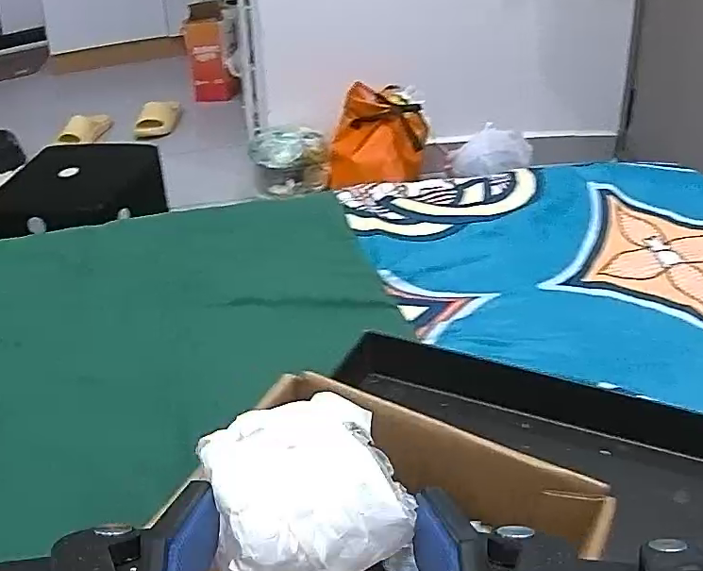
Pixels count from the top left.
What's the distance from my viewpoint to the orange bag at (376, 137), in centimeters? 145.7 cm
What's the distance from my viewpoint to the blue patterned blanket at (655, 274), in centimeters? 55.9 cm
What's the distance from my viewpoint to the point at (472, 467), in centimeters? 29.0 cm
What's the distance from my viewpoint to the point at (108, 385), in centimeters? 47.9 cm
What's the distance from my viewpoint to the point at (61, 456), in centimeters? 42.2 cm
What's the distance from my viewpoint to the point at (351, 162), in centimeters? 147.5 cm
